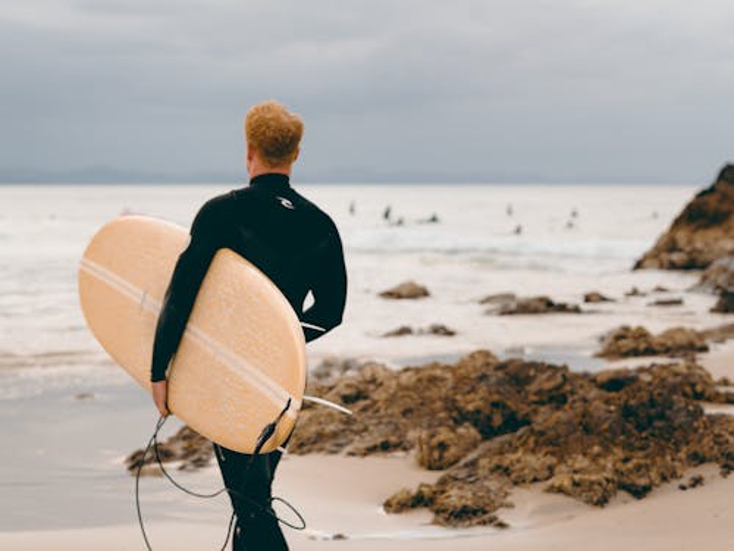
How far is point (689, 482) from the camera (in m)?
5.465
